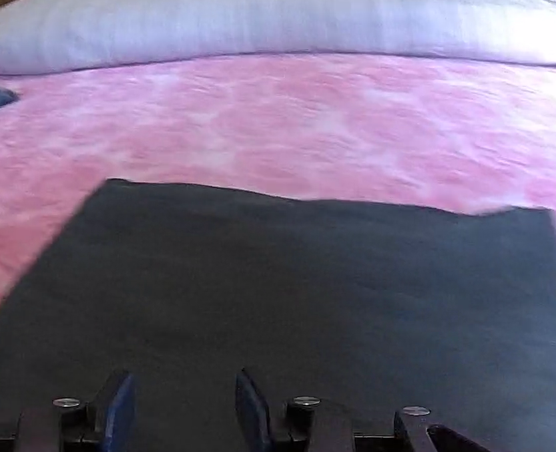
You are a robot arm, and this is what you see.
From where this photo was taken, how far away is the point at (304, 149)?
Somewhere near 48.9 cm.
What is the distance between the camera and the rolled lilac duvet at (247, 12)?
That's 77.4 cm.
